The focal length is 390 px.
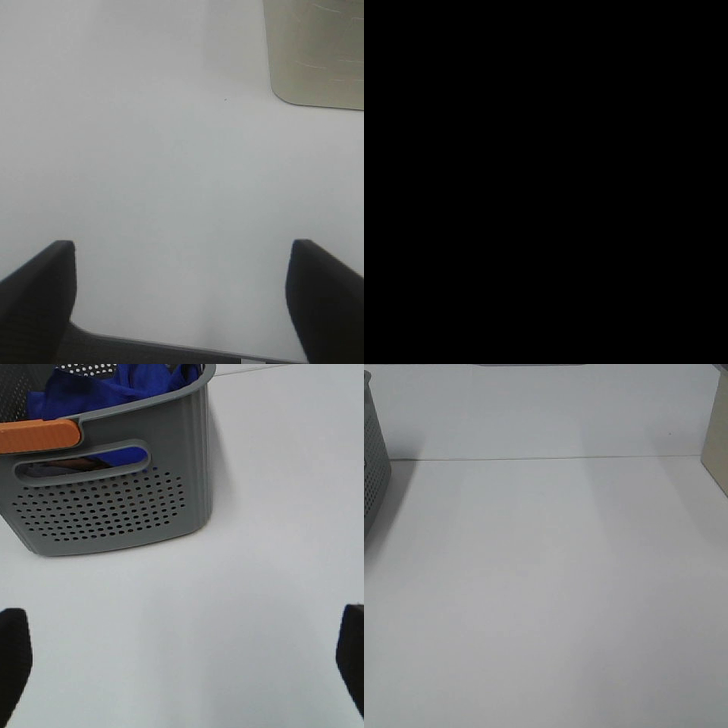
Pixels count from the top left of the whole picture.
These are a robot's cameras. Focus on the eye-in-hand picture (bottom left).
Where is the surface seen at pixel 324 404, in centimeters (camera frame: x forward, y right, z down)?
(59.7, 21.9, -21.8)

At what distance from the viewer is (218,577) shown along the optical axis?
427mm

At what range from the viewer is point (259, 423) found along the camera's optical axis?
58.5 centimetres

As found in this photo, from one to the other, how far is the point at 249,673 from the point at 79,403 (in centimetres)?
38.2

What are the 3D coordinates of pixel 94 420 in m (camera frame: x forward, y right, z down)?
(0.311, -0.070, -0.100)

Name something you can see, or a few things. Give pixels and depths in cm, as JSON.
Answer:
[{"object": "grey perforated basket", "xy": [114, 504], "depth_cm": 39.6}, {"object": "royal-blue towel", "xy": [103, 386], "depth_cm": 48.4}, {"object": "orange handle", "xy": [7, 435], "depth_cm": 31.0}]

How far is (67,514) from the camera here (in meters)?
0.401

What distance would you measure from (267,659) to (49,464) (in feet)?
0.888

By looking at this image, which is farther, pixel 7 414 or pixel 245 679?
pixel 7 414

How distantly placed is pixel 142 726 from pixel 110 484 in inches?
8.59

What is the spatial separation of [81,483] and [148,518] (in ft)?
0.282

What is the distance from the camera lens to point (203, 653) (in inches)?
14.84

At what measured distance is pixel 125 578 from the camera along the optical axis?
1.440 feet

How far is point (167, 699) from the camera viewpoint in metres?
0.356

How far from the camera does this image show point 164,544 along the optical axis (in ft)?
1.517

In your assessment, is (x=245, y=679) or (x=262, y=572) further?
(x=262, y=572)

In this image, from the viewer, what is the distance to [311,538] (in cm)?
44.5

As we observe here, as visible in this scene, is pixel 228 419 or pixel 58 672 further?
pixel 228 419
